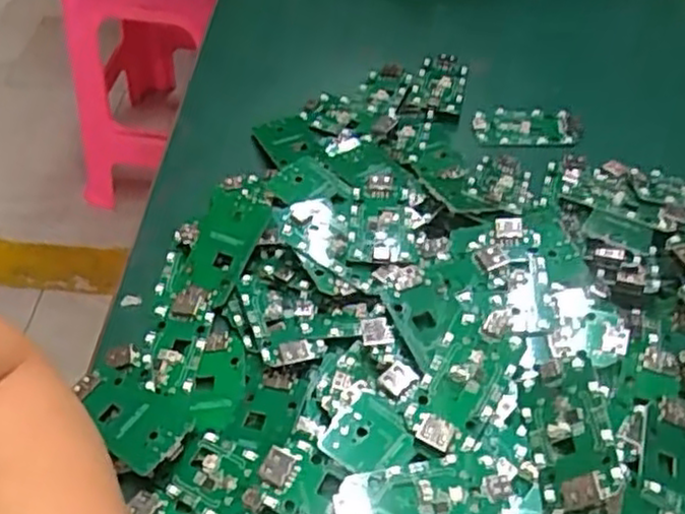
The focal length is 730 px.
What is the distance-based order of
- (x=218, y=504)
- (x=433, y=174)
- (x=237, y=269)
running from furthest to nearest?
1. (x=433, y=174)
2. (x=237, y=269)
3. (x=218, y=504)

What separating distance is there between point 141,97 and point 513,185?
146.1 cm

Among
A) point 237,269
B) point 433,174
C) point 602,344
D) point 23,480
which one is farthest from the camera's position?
point 433,174

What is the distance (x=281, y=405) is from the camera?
1.025 ft

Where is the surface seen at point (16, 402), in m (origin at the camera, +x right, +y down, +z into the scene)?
(-0.113, 0.050, 0.244)

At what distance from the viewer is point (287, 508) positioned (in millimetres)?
272

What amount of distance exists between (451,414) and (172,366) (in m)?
0.130

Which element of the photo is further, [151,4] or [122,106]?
[122,106]

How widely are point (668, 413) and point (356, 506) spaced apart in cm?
13.2

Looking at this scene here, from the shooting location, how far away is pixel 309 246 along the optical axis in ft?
1.169

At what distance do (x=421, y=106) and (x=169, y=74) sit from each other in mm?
1321

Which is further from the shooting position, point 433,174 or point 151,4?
point 151,4

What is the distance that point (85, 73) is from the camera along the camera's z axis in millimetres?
1301

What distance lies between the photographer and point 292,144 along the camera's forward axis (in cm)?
43.8

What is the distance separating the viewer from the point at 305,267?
351mm

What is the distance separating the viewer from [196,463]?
0.300 m

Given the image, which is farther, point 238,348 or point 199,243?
point 199,243

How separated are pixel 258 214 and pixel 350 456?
0.468ft

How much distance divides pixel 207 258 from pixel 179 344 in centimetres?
5.3

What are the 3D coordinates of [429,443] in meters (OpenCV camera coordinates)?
(0.033, 0.072, 0.281)

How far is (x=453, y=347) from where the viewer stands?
1.005 feet

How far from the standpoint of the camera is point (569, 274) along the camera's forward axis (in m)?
0.350

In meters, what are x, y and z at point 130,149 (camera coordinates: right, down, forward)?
(-0.399, -0.201, 1.366)
